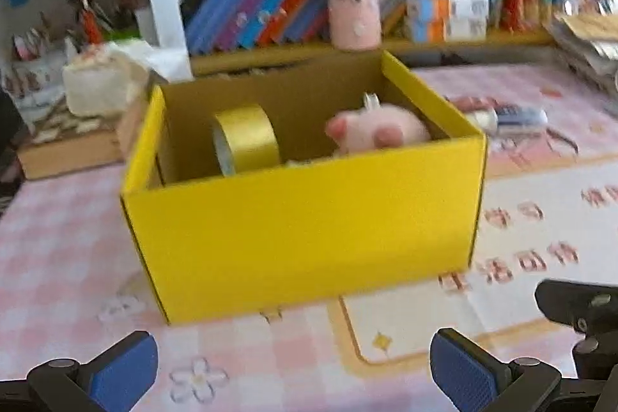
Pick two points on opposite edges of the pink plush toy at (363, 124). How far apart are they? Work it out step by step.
Real size ≈ 7.7 cm
Endpoints: (325, 130), (416, 116)
Apparent size = √((416 - 325)² + (130 - 116)²) = 92 px
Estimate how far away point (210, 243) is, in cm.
30.6
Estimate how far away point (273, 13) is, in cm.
77.6
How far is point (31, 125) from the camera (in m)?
0.811
